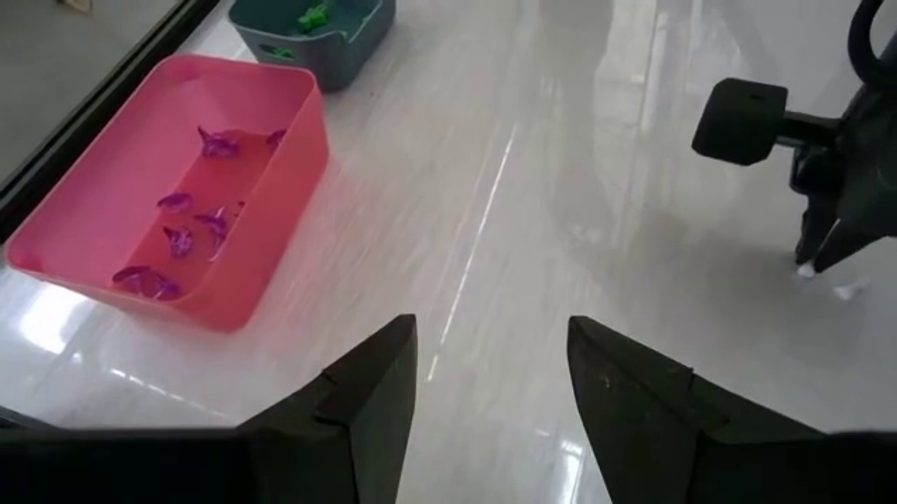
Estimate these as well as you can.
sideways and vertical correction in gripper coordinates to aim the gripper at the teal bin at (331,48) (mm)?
107 mm left / 88 mm up.

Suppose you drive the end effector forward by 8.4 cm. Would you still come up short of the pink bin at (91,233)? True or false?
True.

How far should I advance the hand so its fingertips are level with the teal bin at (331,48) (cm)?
Approx. 29.6 cm.

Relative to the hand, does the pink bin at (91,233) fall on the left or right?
Left.

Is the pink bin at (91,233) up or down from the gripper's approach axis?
Down.

